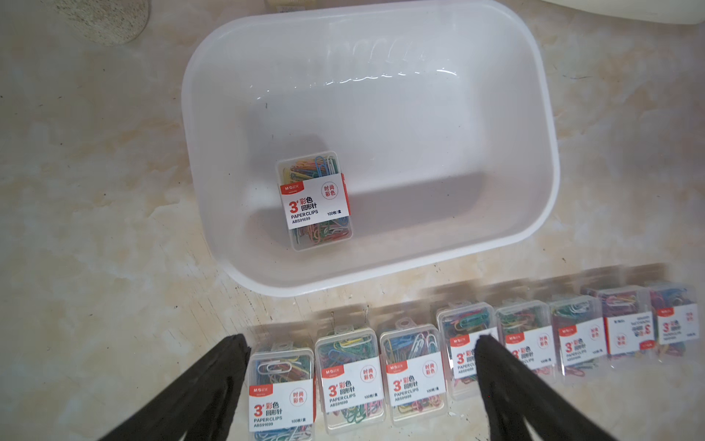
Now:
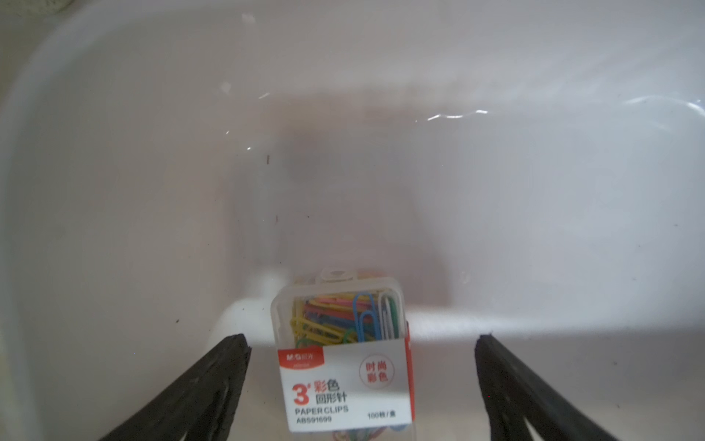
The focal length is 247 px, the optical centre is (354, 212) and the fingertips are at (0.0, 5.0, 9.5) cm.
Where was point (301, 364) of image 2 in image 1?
[292, 191]
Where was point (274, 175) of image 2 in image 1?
[270, 113]
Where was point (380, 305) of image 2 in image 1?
[327, 161]
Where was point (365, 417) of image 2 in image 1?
[326, 215]
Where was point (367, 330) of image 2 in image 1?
[323, 172]
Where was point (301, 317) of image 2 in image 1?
[290, 170]
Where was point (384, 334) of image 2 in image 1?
[331, 172]
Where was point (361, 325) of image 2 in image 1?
[320, 169]
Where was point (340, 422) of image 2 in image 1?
[314, 219]
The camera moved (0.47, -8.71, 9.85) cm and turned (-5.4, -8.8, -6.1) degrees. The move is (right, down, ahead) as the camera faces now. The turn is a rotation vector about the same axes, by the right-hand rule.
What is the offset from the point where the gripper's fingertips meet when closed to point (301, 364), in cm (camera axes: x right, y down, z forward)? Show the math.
In image 1: (292, 191)
Lens distortion: small
Corrected for the turn = (292, 191) rotated by (5.4, 8.8, 6.1) degrees = (334, 164)
Shift in y = 164 - 364 = -200 px
Pixels from centre = 164 - 212 = -48 px
Depth = (focal length * move down - pixels from centre * move ahead) / shift = (247 * (-8.71) - (-48) * 9.85) / (-200) = (-2151.37 - (-472.8)) / (-200) = -1678.57 / (-200) = 8.4 cm
Right of the camera ≈ -1.8 cm
Down from the camera ≈ 4.8 cm
From the fingertips = (right, down, depth) - fingertips = (-1.8, 4.8, 8.4) - (0.0, 5.0, 9.5) = (-1.8, -0.2, -1.1) cm
Between the fingers? yes
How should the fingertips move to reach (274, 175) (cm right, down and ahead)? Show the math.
In image 1: (270, 113)
Lens distortion: small, but non-square pixels can throw off triangulation
Depth ≈ 10.7 cm
Right of the camera = (x - centre x) * depth / focal length = (274 - 354) * 10.7 / 247 = -3.5 cm
Down from the camera = (y - centre y) * depth / focal length = (175 - 212) * 10.7 / 247 = -1.6 cm
From the fingertips = (right, down, depth) - fingertips = (-3.5, -1.6, 10.7) - (0.0, 5.0, 9.5) = (-3.5, -6.6, 1.2) cm
Between the fingers? no
